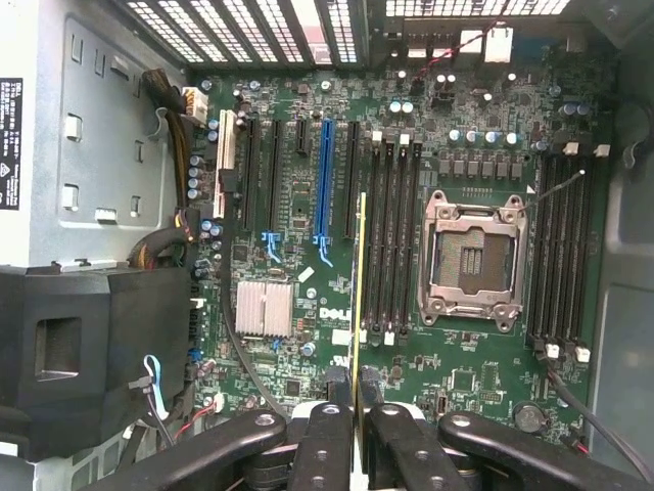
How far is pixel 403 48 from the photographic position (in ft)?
0.99

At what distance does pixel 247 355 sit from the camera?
33.0cm

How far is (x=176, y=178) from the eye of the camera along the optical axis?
13.01 inches

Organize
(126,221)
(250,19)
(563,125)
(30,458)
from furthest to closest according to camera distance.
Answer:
(563,125) > (126,221) > (250,19) > (30,458)

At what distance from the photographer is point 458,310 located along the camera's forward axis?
0.996 ft

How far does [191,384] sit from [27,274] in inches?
6.69

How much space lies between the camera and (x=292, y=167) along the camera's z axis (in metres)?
0.33

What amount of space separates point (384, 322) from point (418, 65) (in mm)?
198

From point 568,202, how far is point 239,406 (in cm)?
30.4

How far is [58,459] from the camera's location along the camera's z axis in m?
0.23

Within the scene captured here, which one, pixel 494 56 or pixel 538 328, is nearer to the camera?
pixel 494 56

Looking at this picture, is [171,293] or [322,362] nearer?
[171,293]

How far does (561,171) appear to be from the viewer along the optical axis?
0.29m

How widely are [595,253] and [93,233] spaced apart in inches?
13.46

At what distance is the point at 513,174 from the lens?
0.30 m

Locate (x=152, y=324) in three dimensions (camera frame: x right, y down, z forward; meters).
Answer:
(-0.115, 0.049, 0.266)

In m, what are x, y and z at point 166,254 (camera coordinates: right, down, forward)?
(-0.123, 0.003, 0.308)
